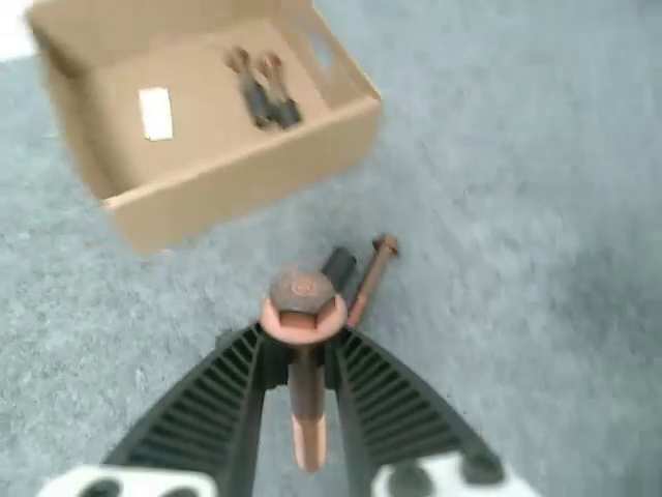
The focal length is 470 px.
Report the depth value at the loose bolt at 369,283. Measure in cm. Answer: The loose bolt at 369,283 sits about 31.8 cm away.
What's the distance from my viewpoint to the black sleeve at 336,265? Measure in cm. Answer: Its depth is about 31.4 cm.
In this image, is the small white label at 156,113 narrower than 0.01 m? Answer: nope
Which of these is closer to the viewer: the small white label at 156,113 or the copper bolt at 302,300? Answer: Going with the copper bolt.
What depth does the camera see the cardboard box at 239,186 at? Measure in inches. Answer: 12.1 in from the camera.
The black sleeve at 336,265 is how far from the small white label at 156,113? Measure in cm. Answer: ~19.4 cm
